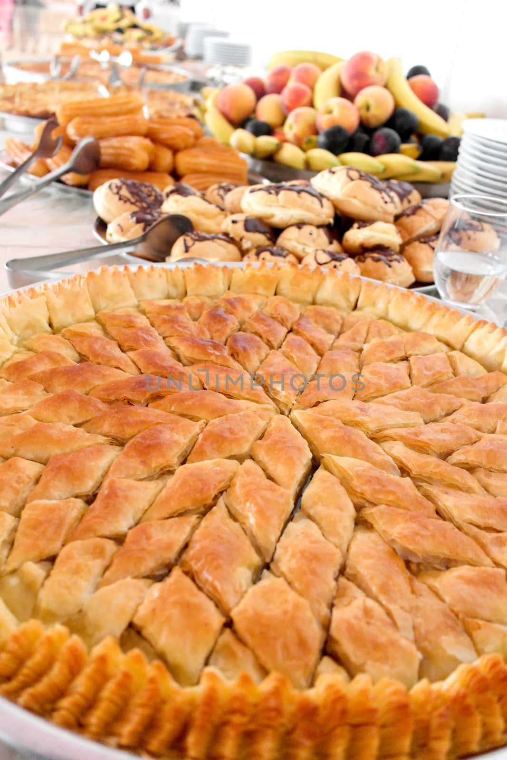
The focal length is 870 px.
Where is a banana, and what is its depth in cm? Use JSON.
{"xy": [413, 102], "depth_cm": 132.1}
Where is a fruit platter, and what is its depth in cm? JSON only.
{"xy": [339, 119], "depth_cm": 122.6}
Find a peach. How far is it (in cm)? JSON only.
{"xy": [363, 72], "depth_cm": 128.9}
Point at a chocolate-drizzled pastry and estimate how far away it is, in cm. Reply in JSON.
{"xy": [287, 204], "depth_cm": 93.2}
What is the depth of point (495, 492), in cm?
66.0
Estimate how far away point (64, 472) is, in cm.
63.8
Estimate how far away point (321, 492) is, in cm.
64.5
